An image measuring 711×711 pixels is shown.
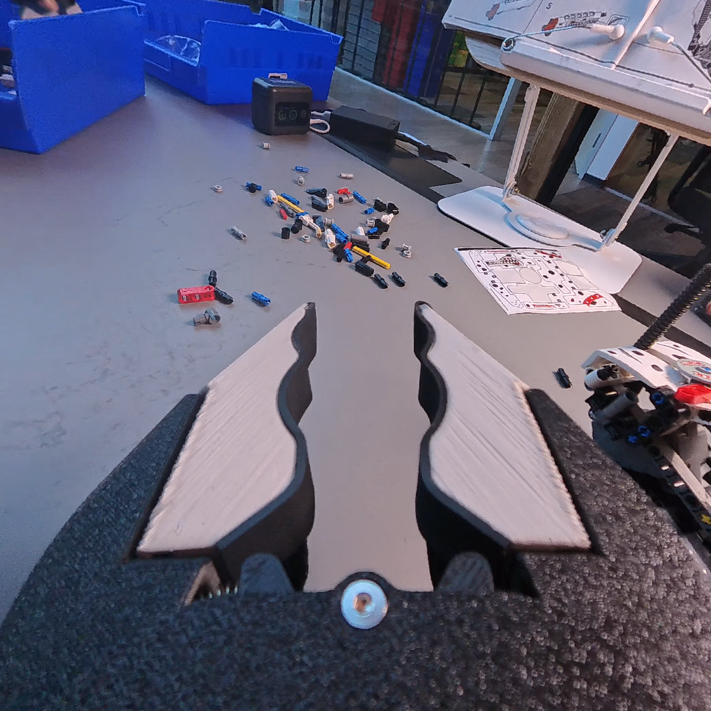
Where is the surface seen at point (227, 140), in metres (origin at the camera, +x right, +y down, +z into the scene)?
(-0.161, -0.273, 0.506)

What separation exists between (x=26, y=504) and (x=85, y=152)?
382 mm

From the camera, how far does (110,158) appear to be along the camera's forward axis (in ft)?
1.340

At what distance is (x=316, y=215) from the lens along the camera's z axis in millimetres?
388

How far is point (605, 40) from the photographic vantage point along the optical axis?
33.9cm

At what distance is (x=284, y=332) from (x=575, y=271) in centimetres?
39.2

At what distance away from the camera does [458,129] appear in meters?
3.857

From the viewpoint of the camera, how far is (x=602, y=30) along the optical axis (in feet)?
1.087

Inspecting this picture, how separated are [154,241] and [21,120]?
179 mm

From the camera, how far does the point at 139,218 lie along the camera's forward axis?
1.106ft

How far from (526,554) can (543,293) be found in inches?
13.91

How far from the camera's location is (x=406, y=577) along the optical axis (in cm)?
17.1

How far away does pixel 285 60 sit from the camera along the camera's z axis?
0.640m

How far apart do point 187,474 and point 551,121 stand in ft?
9.136

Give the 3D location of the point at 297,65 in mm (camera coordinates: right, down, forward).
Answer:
(-95, -486, 660)

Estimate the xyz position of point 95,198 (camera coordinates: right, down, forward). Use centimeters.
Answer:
(-22.2, -13.5, 34.7)

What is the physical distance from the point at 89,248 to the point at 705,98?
475mm

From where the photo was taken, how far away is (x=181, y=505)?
7.0 cm
